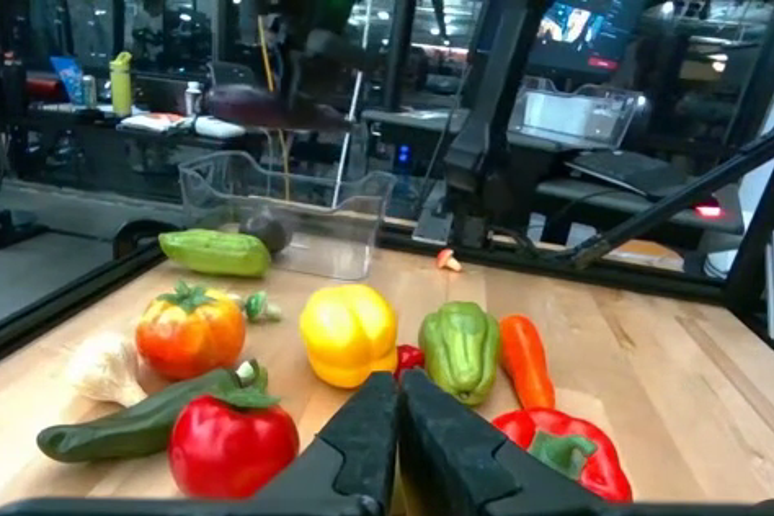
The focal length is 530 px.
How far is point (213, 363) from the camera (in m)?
0.40
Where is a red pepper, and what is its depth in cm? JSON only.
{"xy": [565, 441], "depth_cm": 26.6}
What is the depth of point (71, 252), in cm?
290.7
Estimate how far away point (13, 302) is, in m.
2.28
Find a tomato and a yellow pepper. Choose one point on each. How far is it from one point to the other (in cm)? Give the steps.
Tomato: pixel (191, 320), depth ≈ 39.1 cm
Yellow pepper: pixel (348, 320), depth ≈ 40.7 cm
Offset in the image plane ≈ 11.6 cm
Depth offset = 40.7 − 39.1 = 1.6 cm
Straight-line distance = √(offset in the image plane² + depth offset²) = √(11.6² + 1.6²) = 11.7 cm
